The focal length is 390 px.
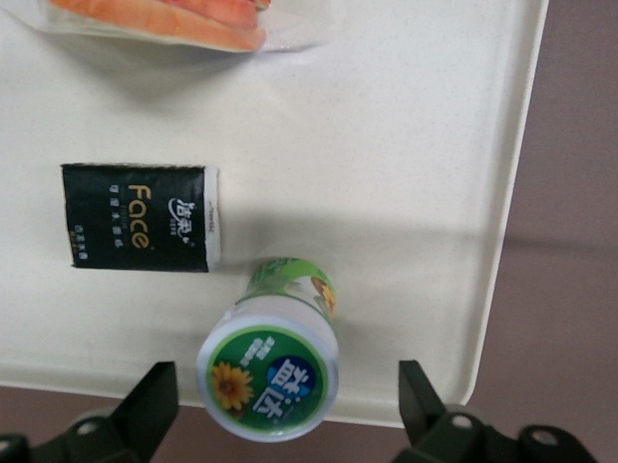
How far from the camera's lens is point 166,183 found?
0.614 feet

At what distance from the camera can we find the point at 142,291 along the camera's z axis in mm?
229

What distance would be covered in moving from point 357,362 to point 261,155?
13.3 centimetres

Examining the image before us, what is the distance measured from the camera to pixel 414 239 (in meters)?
0.212

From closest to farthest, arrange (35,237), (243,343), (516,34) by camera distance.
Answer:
(243,343), (516,34), (35,237)

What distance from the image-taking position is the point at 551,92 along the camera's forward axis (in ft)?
0.636

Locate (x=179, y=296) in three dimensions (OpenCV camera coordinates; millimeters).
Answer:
(-77, 38, 228)

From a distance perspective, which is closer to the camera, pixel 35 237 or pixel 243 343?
pixel 243 343

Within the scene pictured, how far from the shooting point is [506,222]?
0.208 m

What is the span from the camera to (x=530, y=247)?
210 mm

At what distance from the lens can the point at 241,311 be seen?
14.3 cm

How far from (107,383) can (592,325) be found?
29.7 cm

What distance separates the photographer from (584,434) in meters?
0.232

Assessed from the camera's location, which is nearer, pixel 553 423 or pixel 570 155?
pixel 570 155

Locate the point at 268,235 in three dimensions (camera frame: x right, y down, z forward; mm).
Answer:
(-23, 2, 217)

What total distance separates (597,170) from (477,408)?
154 mm

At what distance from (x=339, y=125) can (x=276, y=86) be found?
39 millimetres
